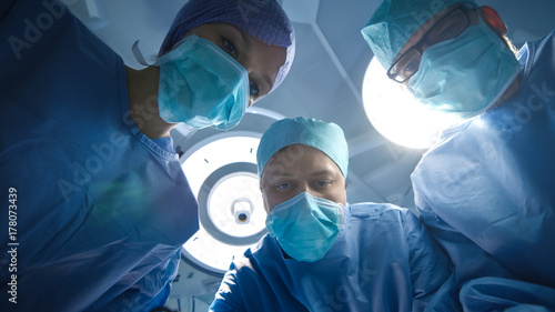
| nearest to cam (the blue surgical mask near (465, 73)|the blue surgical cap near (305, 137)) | blue surgical mask |
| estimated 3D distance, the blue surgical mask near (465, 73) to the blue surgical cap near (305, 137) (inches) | 12 |
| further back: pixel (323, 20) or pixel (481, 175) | pixel (323, 20) |
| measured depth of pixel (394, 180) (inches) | 33 |
